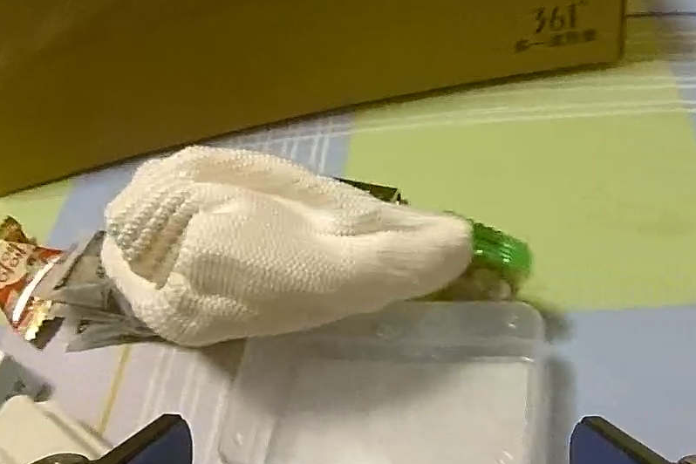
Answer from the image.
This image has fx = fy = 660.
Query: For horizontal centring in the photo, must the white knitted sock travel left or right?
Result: right
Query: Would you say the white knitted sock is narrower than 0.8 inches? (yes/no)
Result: no
